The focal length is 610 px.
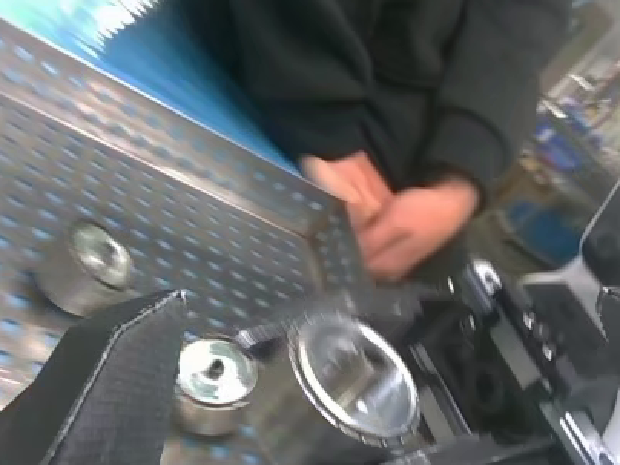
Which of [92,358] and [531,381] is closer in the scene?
[92,358]

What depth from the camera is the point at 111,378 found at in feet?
0.242

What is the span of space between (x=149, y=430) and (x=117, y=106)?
0.292 metres

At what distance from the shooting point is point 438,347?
0.195m

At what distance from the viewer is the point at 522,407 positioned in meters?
0.162

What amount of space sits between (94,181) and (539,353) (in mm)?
235

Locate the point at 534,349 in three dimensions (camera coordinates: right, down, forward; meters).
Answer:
(0.063, 0.033, 0.165)

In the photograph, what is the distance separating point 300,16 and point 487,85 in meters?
0.162

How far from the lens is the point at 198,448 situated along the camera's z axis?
0.227 m

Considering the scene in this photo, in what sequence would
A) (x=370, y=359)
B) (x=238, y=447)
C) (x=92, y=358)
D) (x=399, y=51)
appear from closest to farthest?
(x=92, y=358) < (x=370, y=359) < (x=238, y=447) < (x=399, y=51)

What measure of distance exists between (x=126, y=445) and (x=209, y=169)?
0.305m

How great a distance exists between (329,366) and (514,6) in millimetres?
441

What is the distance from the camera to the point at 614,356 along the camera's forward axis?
0.321 ft

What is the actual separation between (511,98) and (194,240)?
0.308m

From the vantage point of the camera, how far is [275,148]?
49.5 centimetres

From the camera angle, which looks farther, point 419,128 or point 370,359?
point 419,128

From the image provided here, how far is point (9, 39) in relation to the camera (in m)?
0.316

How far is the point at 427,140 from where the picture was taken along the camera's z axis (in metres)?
0.523

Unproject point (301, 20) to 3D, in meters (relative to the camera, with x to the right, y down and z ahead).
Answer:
(-0.006, -0.161, 0.464)

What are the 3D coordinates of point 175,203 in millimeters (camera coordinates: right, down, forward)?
(-75, -16, 344)

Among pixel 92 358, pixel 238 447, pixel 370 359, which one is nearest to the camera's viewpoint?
pixel 92 358

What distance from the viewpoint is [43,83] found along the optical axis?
1.083ft
